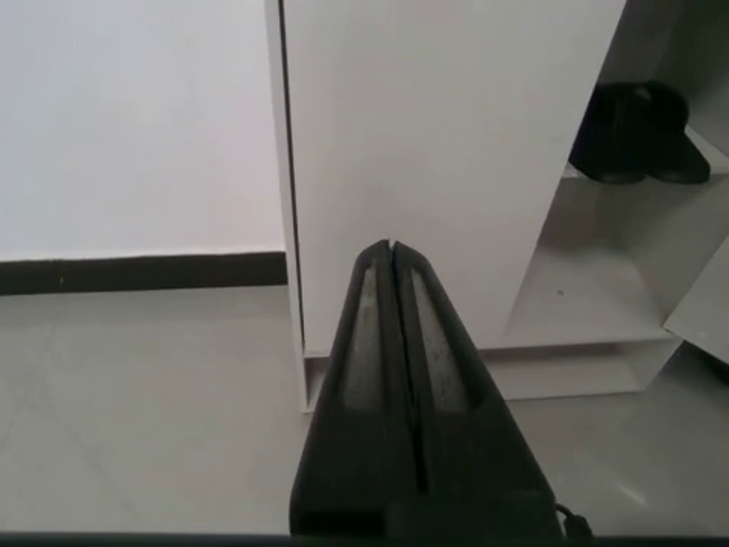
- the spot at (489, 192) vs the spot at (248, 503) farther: the spot at (248, 503)
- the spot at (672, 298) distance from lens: 52 centimetres
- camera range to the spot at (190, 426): 54 centimetres
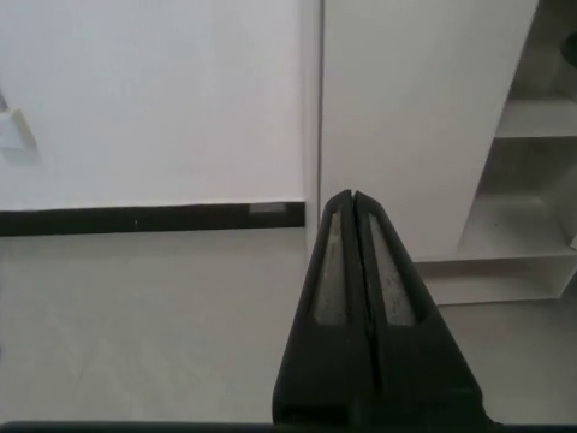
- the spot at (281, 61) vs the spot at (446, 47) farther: the spot at (281, 61)
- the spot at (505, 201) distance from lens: 63 centimetres
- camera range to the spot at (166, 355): 58 centimetres
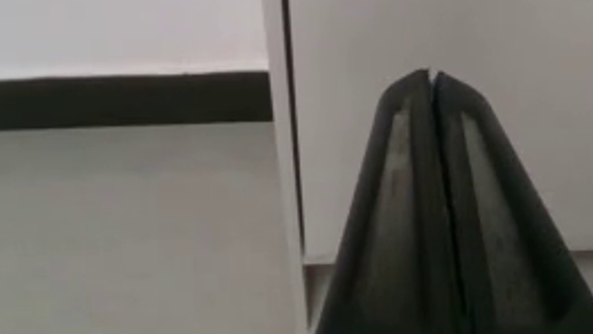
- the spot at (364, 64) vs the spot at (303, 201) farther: the spot at (303, 201)
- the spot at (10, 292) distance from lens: 56 centimetres
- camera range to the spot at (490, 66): 31 centimetres
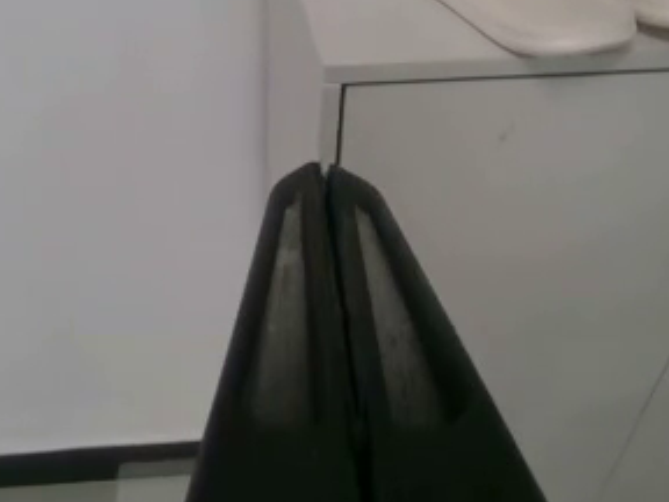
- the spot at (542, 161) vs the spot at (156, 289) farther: the spot at (156, 289)
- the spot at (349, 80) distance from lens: 27 centimetres
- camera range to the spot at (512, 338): 40 centimetres
